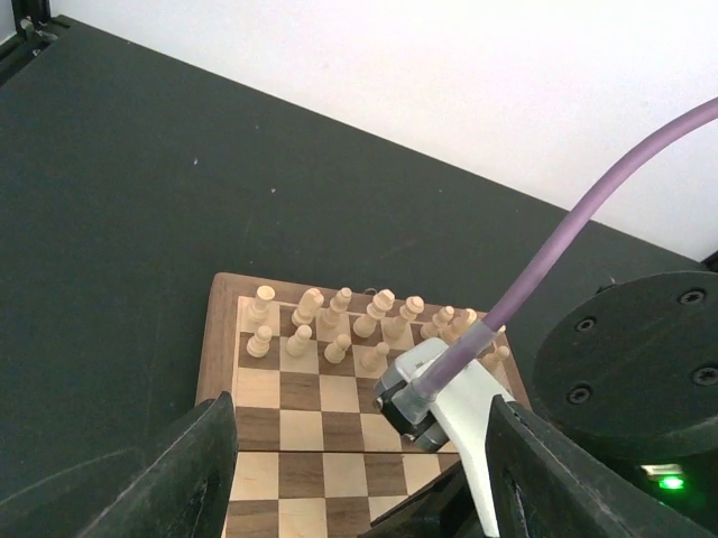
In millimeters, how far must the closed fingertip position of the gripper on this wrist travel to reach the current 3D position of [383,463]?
242

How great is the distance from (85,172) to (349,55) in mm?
365

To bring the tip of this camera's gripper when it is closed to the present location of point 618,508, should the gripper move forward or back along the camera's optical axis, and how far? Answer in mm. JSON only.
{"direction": "back", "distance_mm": 43}

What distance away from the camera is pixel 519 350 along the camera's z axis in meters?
0.480

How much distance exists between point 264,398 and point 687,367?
26.3 centimetres

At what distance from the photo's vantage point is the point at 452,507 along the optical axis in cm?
19.0

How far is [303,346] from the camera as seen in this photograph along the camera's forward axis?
1.096 ft

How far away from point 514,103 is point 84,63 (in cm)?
55.6

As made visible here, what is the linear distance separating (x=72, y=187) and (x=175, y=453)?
15.87 inches

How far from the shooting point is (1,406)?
0.878 feet

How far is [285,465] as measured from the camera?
0.941ft

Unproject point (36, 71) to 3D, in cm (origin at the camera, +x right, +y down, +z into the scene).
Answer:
(-34.2, -21.4, 45.9)

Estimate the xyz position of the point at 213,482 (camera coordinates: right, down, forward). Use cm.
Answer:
(-2.8, 4.0, 8.4)

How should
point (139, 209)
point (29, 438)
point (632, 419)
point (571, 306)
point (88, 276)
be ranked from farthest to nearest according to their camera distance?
point (571, 306), point (139, 209), point (88, 276), point (29, 438), point (632, 419)

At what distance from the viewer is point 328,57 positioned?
0.592m

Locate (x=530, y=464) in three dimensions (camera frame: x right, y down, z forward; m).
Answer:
(0.028, 0.031, 0.071)

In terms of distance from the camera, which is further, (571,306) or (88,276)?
(571,306)

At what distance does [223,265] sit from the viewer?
39.7cm

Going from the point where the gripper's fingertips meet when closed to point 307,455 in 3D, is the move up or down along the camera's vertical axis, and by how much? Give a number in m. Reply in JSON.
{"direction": "down", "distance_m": 0.091}

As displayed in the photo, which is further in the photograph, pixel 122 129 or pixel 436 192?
pixel 436 192

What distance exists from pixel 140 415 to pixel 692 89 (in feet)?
2.551

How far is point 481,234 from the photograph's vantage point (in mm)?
590

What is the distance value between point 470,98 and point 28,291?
57.4 centimetres

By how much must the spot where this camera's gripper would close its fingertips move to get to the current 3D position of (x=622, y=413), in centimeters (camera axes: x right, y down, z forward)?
(6.0, -0.1, 0.5)

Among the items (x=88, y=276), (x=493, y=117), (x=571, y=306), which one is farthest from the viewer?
(x=493, y=117)

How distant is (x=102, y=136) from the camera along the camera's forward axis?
437 mm
